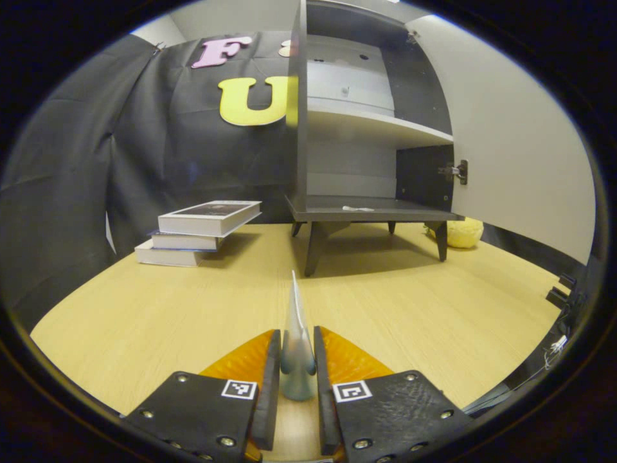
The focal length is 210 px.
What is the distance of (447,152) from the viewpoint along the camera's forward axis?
0.397 metres

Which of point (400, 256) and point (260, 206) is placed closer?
point (400, 256)

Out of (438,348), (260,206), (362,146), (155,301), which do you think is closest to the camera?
(438,348)

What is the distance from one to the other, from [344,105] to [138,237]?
99.4cm

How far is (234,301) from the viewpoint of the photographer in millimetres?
294

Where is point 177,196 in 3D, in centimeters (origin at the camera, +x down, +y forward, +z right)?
(-16.1, 68.3, -51.5)

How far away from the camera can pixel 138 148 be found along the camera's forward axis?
567 mm

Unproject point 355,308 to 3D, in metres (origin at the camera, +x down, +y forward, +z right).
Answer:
(0.134, 0.292, 0.074)

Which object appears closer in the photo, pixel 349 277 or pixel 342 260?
pixel 349 277

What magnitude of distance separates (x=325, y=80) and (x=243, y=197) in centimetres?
60.1

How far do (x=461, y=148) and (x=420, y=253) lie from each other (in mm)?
339

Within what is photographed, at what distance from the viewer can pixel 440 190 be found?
0.449 meters

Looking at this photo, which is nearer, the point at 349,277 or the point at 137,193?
the point at 349,277

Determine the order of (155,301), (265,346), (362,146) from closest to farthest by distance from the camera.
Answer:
(265,346)
(155,301)
(362,146)

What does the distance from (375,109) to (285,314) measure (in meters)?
0.752

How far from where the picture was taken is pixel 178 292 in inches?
11.49

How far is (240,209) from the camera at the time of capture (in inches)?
18.73

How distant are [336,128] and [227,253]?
43.0cm

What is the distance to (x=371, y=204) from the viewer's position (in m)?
0.450

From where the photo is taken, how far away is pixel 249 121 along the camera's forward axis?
68.6 cm

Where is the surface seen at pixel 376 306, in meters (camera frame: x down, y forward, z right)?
(0.134, 0.294, 0.109)

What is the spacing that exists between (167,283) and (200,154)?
0.599 metres

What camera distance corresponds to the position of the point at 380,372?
0.075 metres
